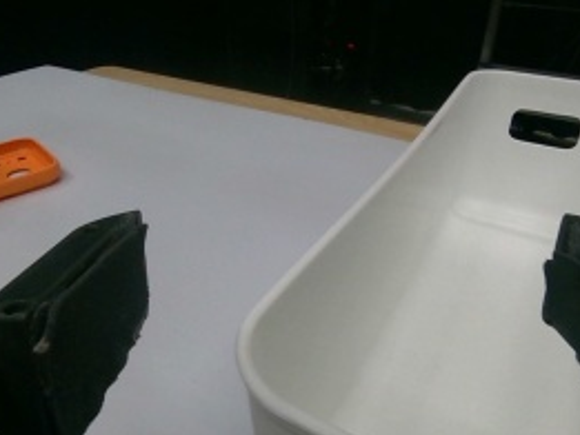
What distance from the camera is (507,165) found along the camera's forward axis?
0.31m

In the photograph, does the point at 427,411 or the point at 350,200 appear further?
the point at 350,200

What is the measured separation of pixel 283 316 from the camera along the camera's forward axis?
12.3 cm

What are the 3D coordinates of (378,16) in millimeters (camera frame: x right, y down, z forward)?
(334, -756, 1797)

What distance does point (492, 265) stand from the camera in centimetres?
27.8

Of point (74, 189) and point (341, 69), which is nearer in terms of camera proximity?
point (74, 189)

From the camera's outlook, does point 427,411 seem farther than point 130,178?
No

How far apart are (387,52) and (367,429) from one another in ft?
6.17

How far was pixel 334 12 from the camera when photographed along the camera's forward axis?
1960mm

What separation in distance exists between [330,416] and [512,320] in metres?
0.11

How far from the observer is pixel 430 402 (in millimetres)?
200

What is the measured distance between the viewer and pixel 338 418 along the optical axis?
0.19 meters

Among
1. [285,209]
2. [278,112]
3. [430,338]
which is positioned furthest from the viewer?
[278,112]

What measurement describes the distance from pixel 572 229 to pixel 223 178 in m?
0.31

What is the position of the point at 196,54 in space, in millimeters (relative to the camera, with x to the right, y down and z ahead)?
(-317, -557, 1640)

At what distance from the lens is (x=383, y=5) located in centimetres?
177.6

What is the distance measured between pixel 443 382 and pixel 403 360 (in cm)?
1.9

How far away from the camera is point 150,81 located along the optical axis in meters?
0.65

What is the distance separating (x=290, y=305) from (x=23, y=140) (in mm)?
362

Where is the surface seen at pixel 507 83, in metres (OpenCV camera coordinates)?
(0.132, -0.082, 0.289)

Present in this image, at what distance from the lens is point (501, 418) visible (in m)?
0.19

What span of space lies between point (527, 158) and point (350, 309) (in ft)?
0.64

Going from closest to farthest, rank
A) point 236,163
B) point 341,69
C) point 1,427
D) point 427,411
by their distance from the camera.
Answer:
point 1,427 < point 427,411 < point 236,163 < point 341,69
